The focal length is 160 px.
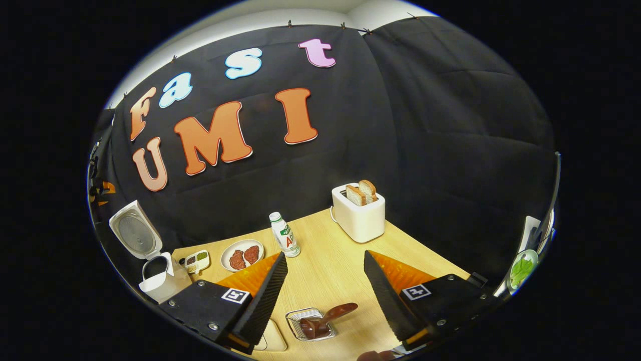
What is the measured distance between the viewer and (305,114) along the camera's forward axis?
2.218 feet

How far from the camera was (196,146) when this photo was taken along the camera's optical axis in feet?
1.807

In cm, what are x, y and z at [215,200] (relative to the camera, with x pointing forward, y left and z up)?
(66.6, 52.8, -9.8)

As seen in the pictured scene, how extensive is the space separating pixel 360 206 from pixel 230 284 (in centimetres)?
43.0

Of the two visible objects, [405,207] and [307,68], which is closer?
[307,68]

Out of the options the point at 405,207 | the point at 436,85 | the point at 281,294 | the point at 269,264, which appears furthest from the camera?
the point at 405,207

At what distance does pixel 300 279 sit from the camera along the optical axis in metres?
0.406

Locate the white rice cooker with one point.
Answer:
[163, 281]

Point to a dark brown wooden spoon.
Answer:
[328,317]

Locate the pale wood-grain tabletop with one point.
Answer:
[325,260]

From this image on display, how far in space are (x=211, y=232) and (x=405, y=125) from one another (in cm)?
123.9

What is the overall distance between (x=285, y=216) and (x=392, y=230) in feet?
1.747

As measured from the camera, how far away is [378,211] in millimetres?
472

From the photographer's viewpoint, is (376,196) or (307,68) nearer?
(376,196)

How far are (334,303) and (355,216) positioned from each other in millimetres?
298

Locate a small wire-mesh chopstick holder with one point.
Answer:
(297, 317)

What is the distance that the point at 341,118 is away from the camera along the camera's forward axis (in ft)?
2.409

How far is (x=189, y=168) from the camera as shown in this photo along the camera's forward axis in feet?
1.868

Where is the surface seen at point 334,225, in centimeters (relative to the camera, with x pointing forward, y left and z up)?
(65.3, -5.0, -19.9)

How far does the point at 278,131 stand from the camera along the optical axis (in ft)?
2.192

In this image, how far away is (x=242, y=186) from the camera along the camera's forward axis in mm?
694
